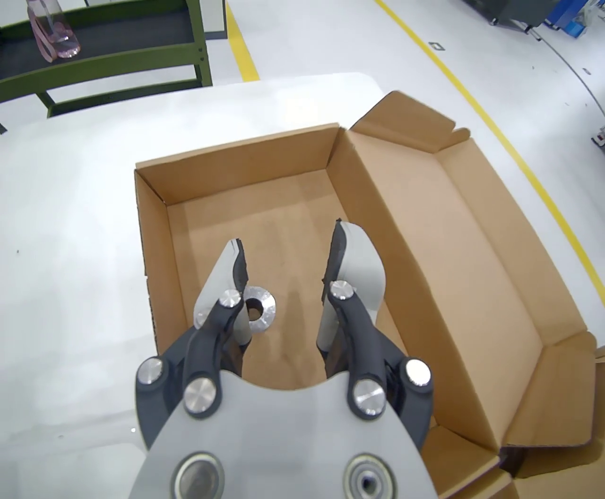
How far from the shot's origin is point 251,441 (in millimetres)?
49

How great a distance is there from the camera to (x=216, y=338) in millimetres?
73

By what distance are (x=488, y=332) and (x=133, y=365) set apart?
1.075 feet

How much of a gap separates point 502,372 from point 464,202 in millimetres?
227

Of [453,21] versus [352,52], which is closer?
[352,52]

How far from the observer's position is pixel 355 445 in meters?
0.048

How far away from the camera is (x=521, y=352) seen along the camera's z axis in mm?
212

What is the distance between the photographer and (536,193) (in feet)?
3.701

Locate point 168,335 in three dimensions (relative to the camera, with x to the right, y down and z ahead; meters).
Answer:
(-0.097, 0.076, 0.171)

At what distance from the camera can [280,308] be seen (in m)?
0.228

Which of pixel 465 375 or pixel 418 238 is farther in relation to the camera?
pixel 418 238

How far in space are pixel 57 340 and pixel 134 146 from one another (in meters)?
0.238

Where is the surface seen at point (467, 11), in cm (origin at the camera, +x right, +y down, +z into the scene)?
(181.5, -235.7, 205.7)

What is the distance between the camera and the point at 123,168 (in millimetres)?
278

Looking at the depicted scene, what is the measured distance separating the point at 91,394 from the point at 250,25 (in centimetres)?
208.8

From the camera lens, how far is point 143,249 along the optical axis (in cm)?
17.6

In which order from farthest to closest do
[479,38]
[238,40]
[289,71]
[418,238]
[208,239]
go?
1. [479,38]
2. [238,40]
3. [289,71]
4. [208,239]
5. [418,238]
